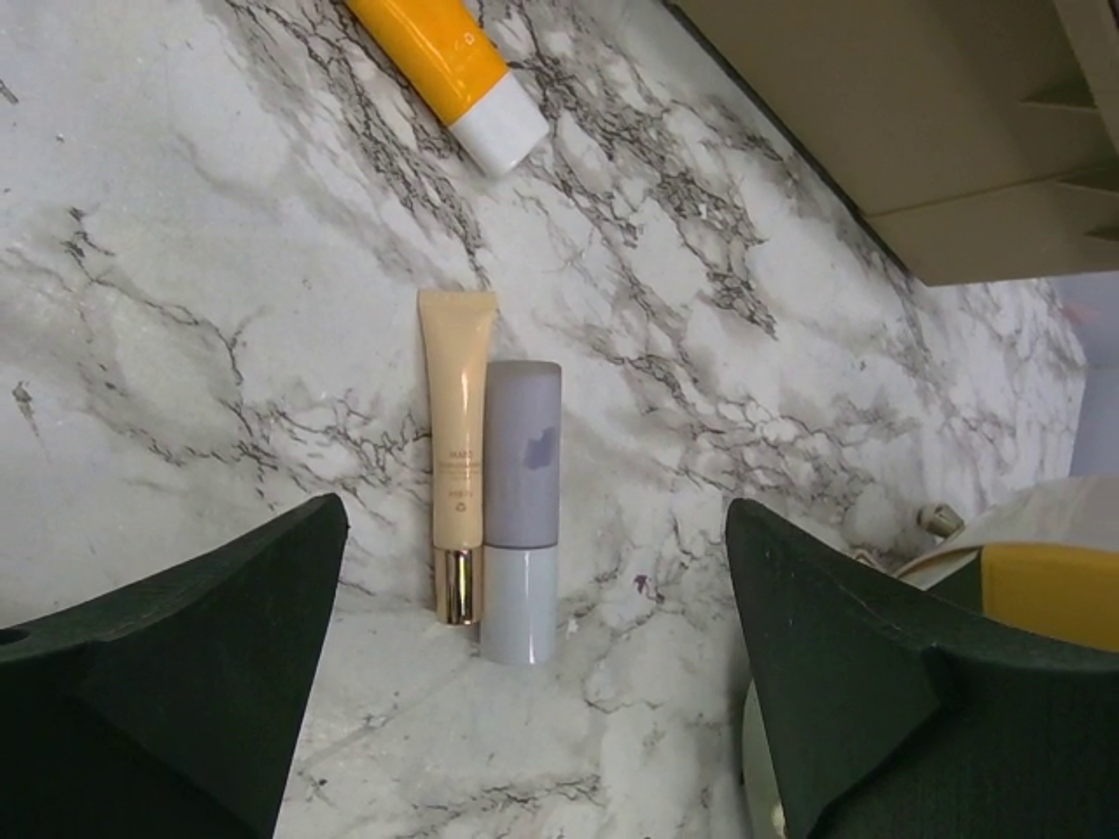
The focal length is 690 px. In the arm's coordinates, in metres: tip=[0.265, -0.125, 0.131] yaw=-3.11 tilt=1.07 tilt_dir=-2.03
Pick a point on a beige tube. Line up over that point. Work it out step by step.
Beige tube: pixel (457, 318)
Where the gripper would land: (326, 484)
Offset right in the picture ≈ 0.045 m
Offset up in the picture ≈ 0.062 m
Picture right, in the arm's axes = (cos(yaw), sin(yaw)) = (cos(-3.11), sin(-3.11)) = (-1.000, -0.032)
Picture up, in the arm's axes = (-sin(yaw), cos(yaw)) = (0.032, -1.000)
Move = offset right × picture right + offset up × picture up = 0.045 × (-1.000, -0.032) + 0.062 × (0.032, -1.000) = (-0.043, -0.063) m
Goal = tip + move = (0.265, -0.125) + (-0.043, -0.063) = (0.222, -0.188) m
Length of the move = √((-0.043)² + (-0.063)²) = 0.076 m
Lined up already (within 0.02 m)? 0.076 ≥ 0.02, so no
